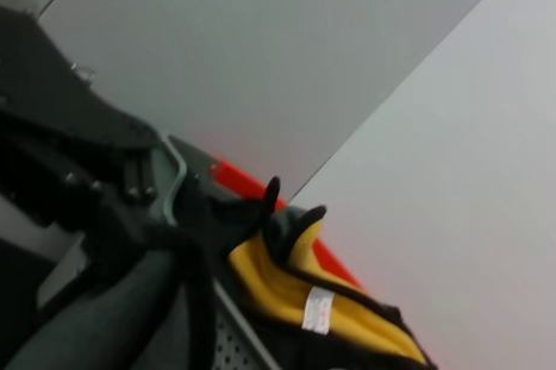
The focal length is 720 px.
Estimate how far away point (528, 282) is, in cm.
65.6
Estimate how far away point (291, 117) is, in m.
0.789
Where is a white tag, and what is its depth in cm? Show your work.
Position in the image: (317, 319)
Edges: (315, 331), (321, 288)
Size in pixels = sqrt((321 - 315)**2 + (331 - 288)**2) = 43 px
True size ~ 3.2 cm
Depth = focal length * true size / size in pixels = 720 * 3.2 / 43 = 53.6 cm
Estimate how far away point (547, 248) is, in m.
0.660
